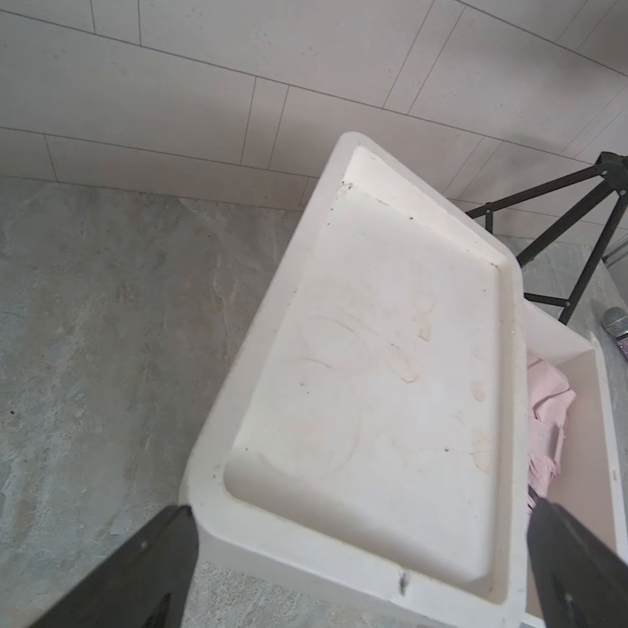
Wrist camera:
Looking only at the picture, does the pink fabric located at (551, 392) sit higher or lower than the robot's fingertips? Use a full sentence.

The pink fabric located at (551, 392) is higher in the picture.

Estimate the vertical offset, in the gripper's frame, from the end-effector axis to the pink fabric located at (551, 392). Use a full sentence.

The up/down move of the end effector in its own frame that lines it up with the pink fabric located at (551, 392) is 6.0 inches down.

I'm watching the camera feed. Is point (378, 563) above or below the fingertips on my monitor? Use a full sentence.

In the picture, point (378, 563) is below the fingertips.

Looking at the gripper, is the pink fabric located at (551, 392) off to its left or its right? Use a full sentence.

With the gripper as reference, the pink fabric sits to the right.

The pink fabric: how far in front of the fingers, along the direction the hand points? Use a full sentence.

The approach-axis offset between the TCP and the pink fabric is 8.7 inches.

